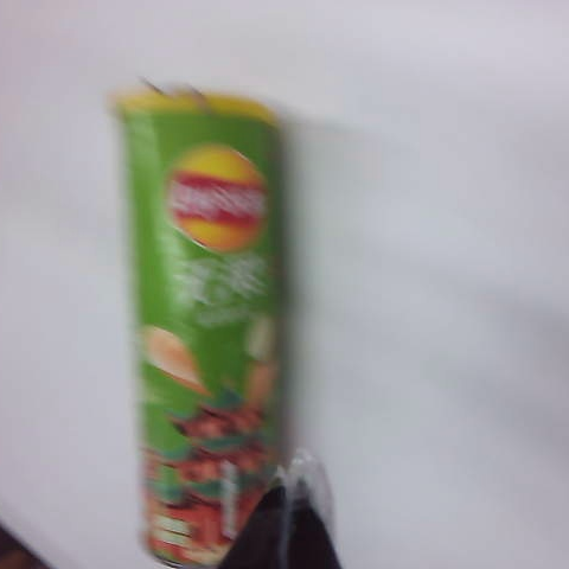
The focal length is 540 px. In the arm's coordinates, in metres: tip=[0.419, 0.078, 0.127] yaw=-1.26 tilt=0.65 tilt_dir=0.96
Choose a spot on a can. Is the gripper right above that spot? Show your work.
Can: pixel (202, 153)
Going straight down, the gripper lands at: (470, 351)
Error right in the picture ~ -0.097 m
Error up in the picture ~ 0.084 m
Picture right, in the arm's axes = (cos(yaw), sin(yaw)) = (cos(-1.26), sin(-1.26)) = (0.306, -0.952)
Picture up, in the arm's axes = (-sin(yaw), cos(yaw)) = (0.952, 0.306)
Move = error right * picture right + error up * picture up = -0.097 * (0.306, -0.952) + 0.084 * (0.952, 0.306) = (0.050, 0.118) m
Goal = tip + move = (0.419, 0.078) + (0.050, 0.118) = (0.469, 0.196) m
Distance to move = sqrt(0.050**2 + 0.118**2) = 0.128 m
Lined up (within 0.02 m)? 0.128 >= 0.02, so no
